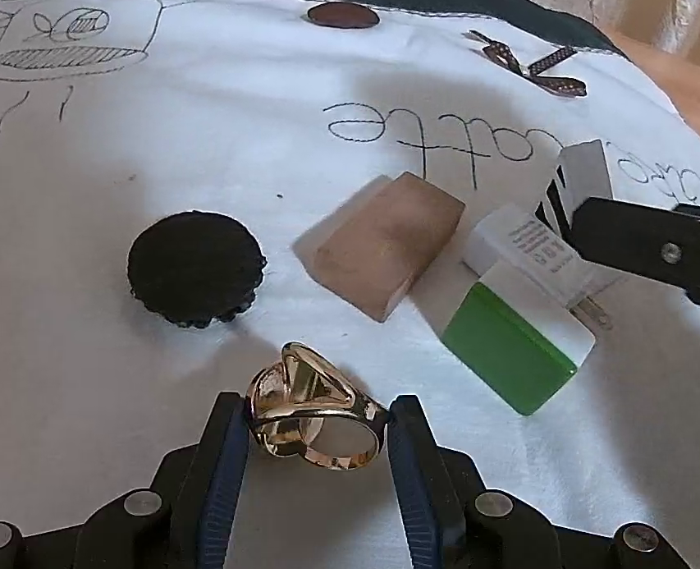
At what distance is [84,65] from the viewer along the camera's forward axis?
0.22m

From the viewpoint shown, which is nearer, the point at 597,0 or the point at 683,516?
the point at 683,516

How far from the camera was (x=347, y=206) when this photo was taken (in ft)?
0.61

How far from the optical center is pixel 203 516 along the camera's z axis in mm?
75

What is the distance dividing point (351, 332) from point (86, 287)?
0.08 metres

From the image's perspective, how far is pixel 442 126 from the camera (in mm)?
234

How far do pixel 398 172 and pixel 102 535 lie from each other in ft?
0.57

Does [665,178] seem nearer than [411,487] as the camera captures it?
No

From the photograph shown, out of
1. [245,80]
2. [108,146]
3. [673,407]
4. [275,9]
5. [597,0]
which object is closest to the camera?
[673,407]

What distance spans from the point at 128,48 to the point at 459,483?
0.855 feet

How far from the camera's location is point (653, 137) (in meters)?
0.29

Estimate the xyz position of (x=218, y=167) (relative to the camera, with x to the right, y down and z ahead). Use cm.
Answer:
(-5.0, -4.5, 18.8)

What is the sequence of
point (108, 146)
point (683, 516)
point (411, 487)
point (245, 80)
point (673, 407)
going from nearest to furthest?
point (411, 487) < point (683, 516) < point (673, 407) < point (108, 146) < point (245, 80)

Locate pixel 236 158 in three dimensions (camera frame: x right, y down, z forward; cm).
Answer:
(-4.5, -5.0, 19.3)

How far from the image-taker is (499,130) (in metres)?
0.24

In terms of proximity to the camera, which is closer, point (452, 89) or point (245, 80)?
point (245, 80)

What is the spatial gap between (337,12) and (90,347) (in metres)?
0.24

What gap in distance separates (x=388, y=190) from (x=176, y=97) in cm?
11.2

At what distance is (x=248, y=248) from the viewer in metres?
0.15

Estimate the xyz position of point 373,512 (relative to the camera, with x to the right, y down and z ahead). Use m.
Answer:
(0.007, 0.058, 0.120)

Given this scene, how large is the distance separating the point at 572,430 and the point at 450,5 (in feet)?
1.07

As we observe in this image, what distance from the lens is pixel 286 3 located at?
0.956 ft

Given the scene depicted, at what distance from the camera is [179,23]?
25.6cm
